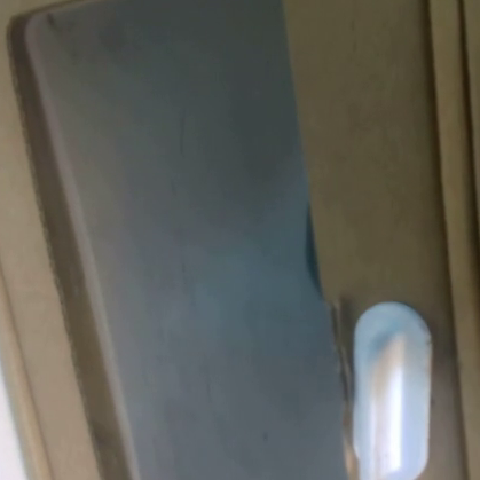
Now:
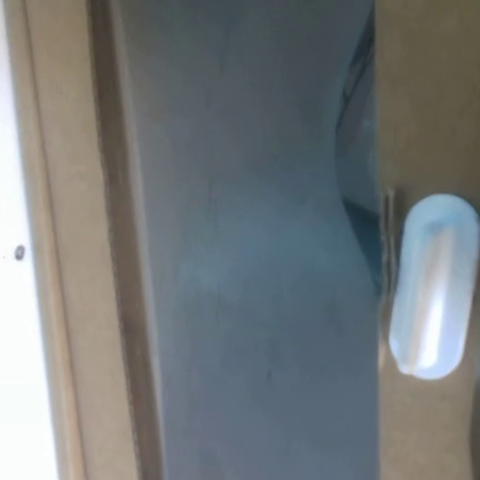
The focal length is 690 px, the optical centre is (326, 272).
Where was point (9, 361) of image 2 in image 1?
out of view
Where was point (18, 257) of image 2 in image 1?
out of view
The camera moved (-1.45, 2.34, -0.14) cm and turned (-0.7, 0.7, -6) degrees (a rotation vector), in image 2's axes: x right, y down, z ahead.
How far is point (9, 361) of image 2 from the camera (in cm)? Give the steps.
Match in image 1: out of view, so can't triangulate
Depth ≈ 19.8 cm
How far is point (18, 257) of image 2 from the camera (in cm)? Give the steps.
Match in image 1: out of view, so can't triangulate
Depth ≈ 19.9 cm
